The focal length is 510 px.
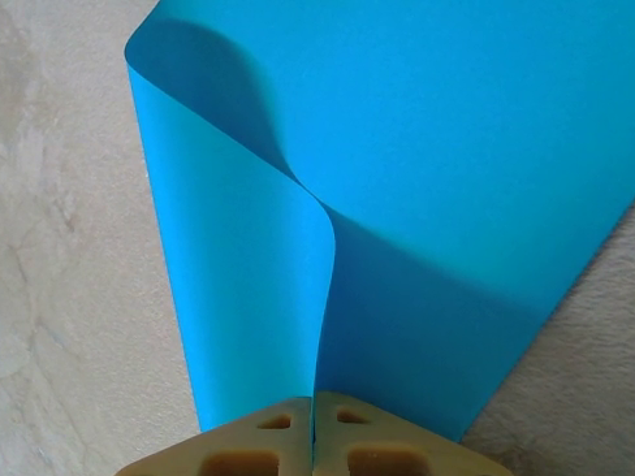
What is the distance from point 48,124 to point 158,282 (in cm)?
7.2

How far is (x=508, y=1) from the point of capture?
67mm

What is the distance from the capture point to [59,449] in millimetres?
172

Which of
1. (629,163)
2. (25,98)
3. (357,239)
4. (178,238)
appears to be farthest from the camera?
(25,98)

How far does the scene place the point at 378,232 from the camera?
0.083 m

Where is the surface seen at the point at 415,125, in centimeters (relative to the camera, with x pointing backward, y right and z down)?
(-7.7, 1.5, -1.7)

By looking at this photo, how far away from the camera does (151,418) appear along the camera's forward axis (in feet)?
0.440

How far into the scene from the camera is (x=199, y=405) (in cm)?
11.6

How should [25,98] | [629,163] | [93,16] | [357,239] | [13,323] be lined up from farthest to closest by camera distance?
[13,323] > [25,98] > [93,16] > [357,239] > [629,163]

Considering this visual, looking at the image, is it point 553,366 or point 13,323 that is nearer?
point 553,366

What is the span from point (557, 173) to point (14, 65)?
178mm

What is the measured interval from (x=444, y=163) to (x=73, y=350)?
13.5cm

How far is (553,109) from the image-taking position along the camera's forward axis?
0.065 metres

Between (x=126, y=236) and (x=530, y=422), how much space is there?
4.14 inches

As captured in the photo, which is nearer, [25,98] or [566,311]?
[566,311]

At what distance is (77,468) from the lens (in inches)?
6.47

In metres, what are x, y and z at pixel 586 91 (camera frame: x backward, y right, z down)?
(-0.062, 0.033, -0.018)

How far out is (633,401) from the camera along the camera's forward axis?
0.064 m

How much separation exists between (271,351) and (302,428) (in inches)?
0.94

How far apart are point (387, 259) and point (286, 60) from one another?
0.040m

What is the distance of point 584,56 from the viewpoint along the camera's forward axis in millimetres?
62

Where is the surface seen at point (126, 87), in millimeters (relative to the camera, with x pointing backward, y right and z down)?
(-129, -48, -38)

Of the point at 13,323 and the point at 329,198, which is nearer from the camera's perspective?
the point at 329,198
